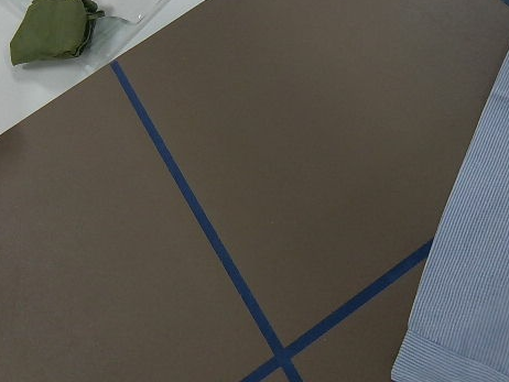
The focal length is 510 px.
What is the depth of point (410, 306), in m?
0.443
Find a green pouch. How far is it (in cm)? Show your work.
Position in the image: (55, 30)
Endpoints: (15, 33), (95, 22)
Apparent size = √((95 − 15)² + (33 − 22)²) = 81 px
True size ≈ 12.8 cm
Depth = focal length × true size / apparent size = 510 × 12.8 / 81 = 80.6 cm
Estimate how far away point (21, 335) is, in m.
0.503
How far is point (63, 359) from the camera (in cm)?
48.4
